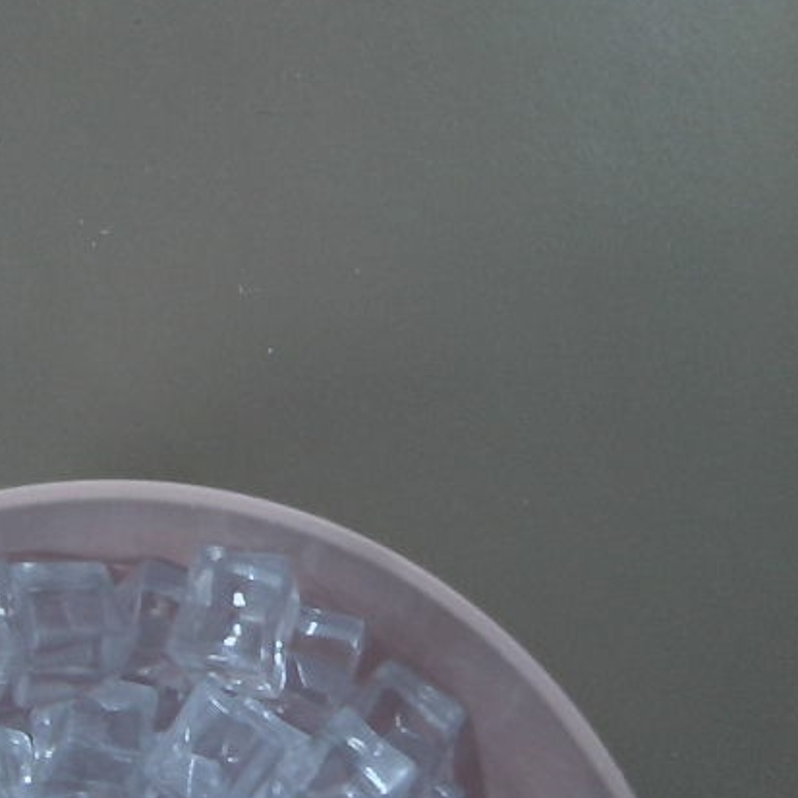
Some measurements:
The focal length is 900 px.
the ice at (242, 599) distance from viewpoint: 18 cm.
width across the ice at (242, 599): 2 cm.
